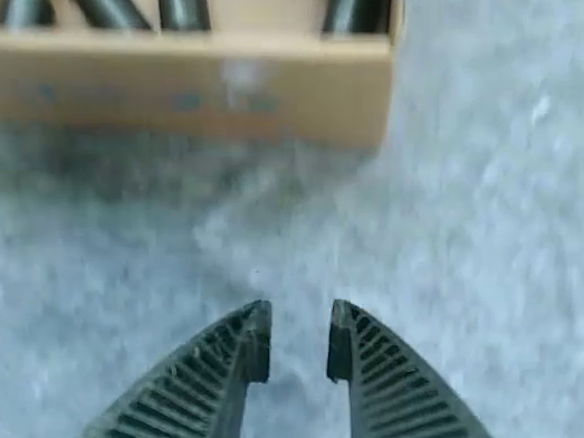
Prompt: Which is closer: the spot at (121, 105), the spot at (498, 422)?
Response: the spot at (498, 422)

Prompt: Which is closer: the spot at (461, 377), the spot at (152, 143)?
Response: the spot at (461, 377)

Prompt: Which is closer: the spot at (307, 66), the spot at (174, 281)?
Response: the spot at (307, 66)

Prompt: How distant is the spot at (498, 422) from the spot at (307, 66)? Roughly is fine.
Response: 11 cm

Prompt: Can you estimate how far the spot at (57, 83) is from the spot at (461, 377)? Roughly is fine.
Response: 14 cm

